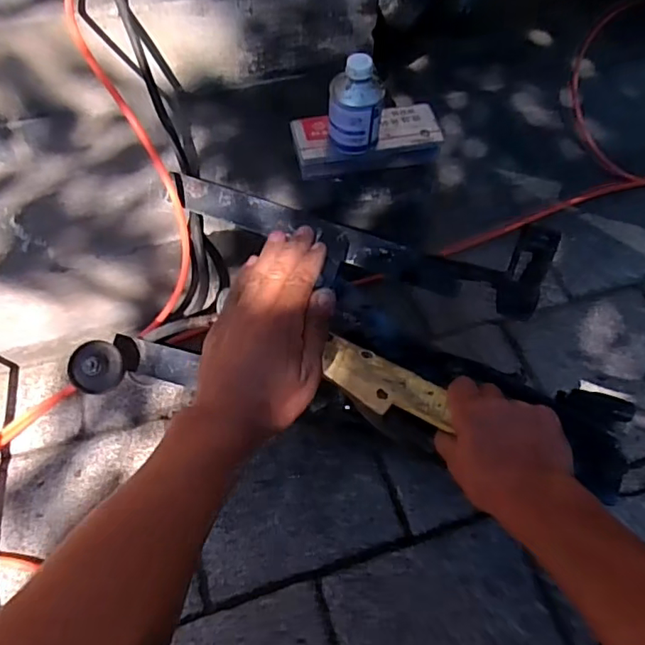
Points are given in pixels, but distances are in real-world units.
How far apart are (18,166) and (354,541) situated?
63.1 centimetres

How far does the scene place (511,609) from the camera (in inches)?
25.74

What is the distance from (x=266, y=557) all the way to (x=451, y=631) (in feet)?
0.745

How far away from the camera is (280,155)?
0.763 m

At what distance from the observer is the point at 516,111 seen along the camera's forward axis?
1.060 metres

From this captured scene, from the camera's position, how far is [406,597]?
24.67 inches

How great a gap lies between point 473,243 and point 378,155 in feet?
0.899

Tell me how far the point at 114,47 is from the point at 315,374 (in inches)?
20.95

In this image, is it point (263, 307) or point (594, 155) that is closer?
point (263, 307)

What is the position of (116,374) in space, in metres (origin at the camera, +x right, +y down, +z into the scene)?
(-0.222, 0.055, 0.596)

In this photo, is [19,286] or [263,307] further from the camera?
[19,286]

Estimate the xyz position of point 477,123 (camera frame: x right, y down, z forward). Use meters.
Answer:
(0.292, -0.376, 1.044)

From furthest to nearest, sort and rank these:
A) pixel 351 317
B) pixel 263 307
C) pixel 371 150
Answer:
pixel 371 150 → pixel 351 317 → pixel 263 307

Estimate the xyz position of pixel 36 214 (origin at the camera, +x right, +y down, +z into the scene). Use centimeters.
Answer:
(-34.7, -13.1, 67.1)

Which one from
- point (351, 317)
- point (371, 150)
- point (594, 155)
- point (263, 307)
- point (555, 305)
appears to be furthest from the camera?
point (594, 155)

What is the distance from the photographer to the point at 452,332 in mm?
815

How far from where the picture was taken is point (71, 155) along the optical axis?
71.8cm

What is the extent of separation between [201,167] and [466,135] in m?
0.546

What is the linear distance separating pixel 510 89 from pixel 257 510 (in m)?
0.920

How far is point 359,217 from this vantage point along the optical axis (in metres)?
0.728

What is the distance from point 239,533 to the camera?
0.648 m

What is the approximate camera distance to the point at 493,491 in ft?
1.442

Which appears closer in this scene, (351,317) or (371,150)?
(351,317)
